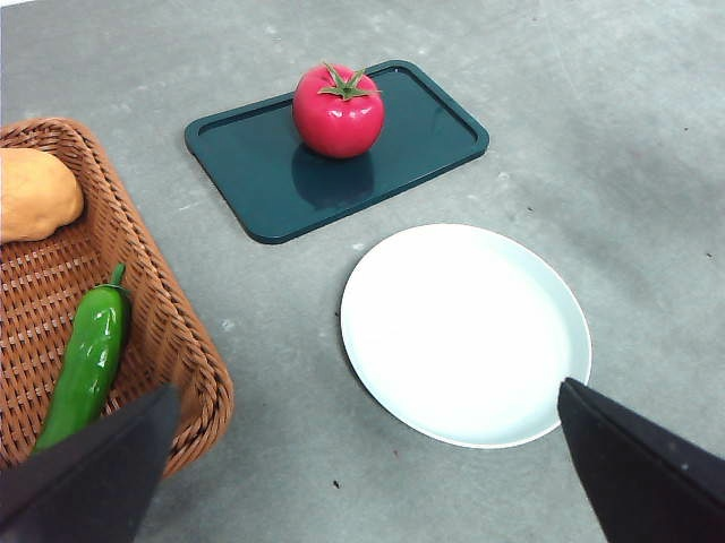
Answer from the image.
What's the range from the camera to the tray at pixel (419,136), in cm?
About 51.8 centimetres
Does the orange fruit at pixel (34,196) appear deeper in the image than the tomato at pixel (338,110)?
No
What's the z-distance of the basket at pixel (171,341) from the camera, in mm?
About 307 millimetres
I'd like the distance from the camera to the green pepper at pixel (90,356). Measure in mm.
About 310 millimetres
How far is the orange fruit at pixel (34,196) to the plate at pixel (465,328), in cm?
About 31.6 centimetres
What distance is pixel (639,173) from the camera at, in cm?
About 52.8 centimetres
